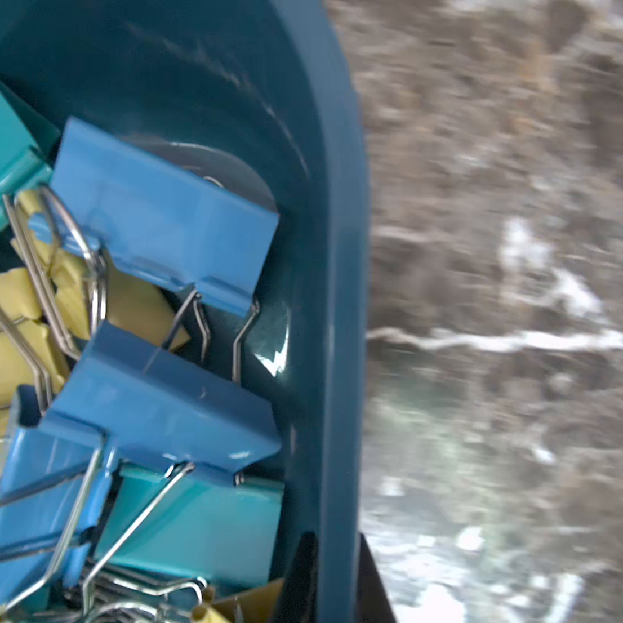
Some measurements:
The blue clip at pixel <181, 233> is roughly 1 inch across.
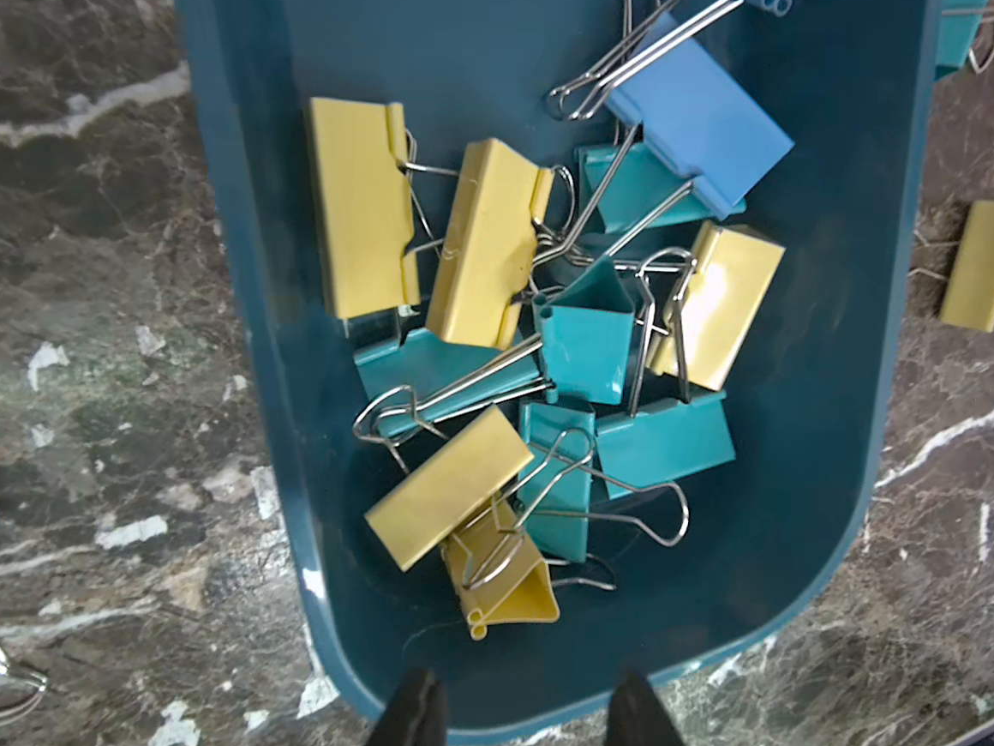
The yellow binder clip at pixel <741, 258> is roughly 1 inch across.
